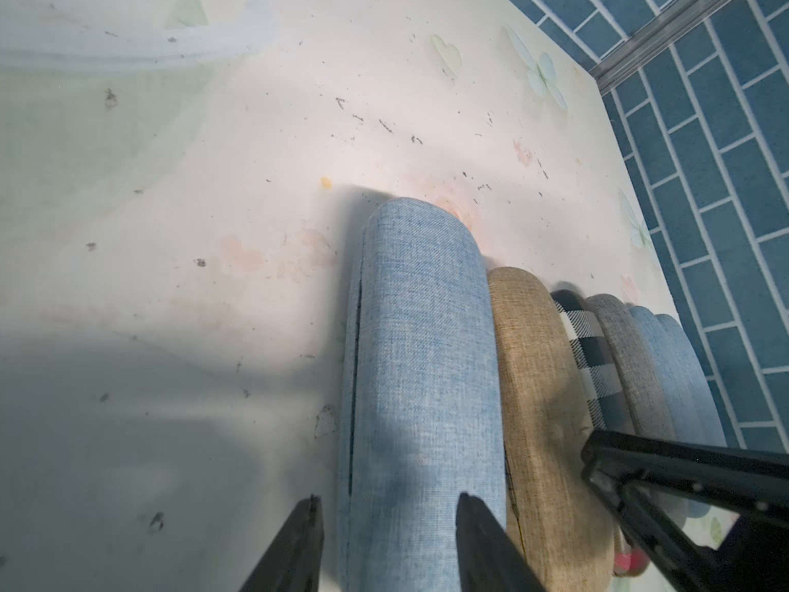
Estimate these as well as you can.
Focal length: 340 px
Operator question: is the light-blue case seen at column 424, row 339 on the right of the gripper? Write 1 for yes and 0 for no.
1

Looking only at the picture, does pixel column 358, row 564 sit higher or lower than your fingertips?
lower

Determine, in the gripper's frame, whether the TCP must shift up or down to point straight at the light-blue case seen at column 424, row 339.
up

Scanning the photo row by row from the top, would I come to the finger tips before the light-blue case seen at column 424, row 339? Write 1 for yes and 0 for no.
0

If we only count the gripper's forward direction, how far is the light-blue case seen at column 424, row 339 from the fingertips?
4.6 centimeters

